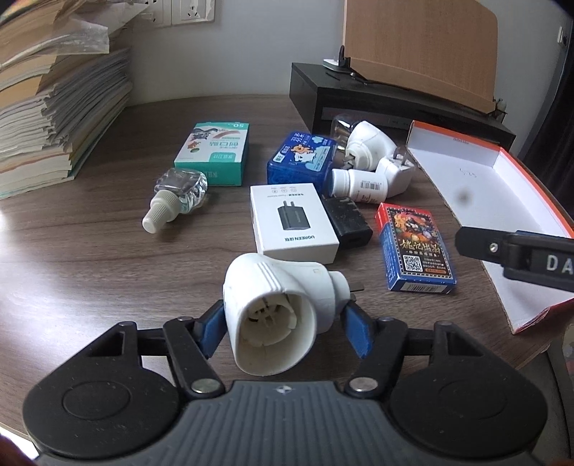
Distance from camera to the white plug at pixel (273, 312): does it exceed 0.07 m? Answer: yes
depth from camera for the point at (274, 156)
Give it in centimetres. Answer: 25.8 cm
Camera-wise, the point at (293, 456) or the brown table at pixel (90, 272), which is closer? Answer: the point at (293, 456)
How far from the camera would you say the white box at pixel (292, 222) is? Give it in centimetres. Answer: 20.4 cm
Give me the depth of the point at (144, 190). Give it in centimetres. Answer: 26.0 cm
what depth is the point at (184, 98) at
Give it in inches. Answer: 18.3 in
